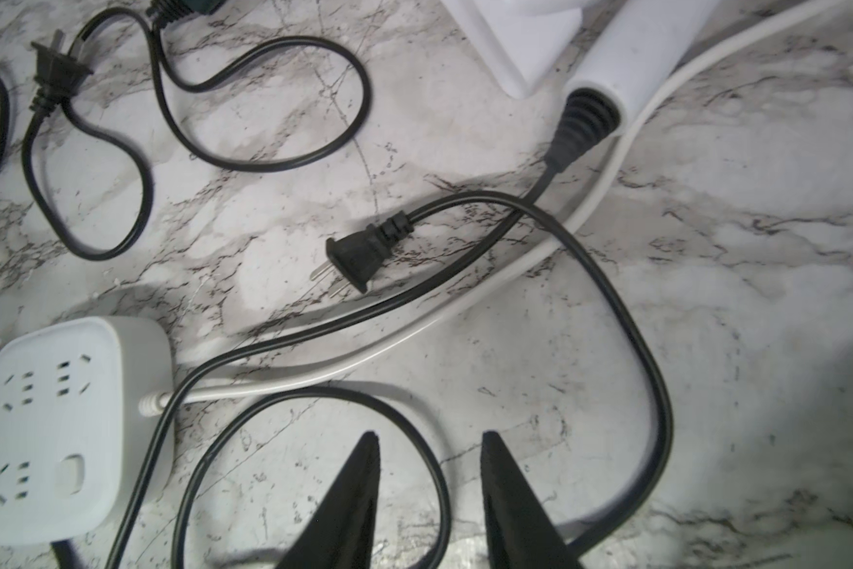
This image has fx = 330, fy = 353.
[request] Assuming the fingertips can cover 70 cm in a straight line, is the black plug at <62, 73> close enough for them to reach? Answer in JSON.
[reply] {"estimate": true}
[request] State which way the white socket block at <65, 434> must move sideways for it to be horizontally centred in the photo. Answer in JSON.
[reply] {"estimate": "right"}
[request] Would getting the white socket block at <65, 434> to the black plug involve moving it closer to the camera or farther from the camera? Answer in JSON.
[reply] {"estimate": "farther"}
